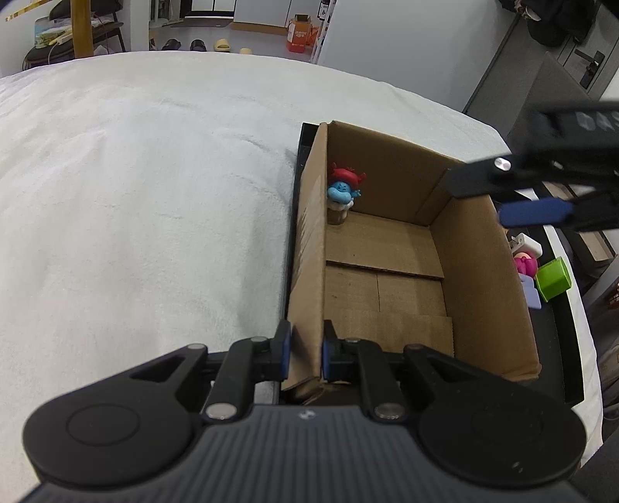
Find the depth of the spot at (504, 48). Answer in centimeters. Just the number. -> 104
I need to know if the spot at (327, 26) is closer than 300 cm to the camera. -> Yep
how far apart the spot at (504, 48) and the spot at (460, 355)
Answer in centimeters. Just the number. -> 186
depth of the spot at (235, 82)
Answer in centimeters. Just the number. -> 46
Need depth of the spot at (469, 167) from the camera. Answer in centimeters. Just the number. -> 12
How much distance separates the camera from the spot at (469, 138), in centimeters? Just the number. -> 55
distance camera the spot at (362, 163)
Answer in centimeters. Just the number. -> 25
